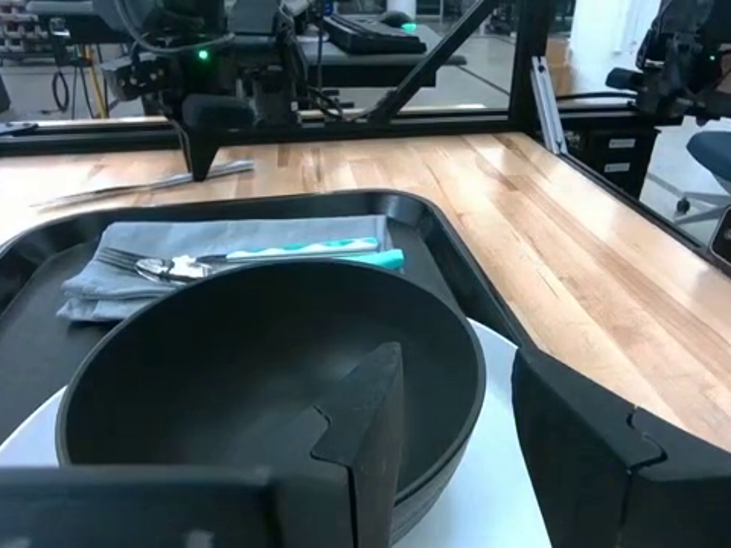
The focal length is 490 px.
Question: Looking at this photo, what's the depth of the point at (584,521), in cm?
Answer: 6.8 cm

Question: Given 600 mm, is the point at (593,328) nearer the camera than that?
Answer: yep

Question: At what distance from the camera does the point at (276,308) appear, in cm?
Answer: 26.6 cm

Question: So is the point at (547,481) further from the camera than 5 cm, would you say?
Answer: yep

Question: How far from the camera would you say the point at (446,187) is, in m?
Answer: 0.549 m

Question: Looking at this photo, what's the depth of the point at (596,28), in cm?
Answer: 333.0 cm

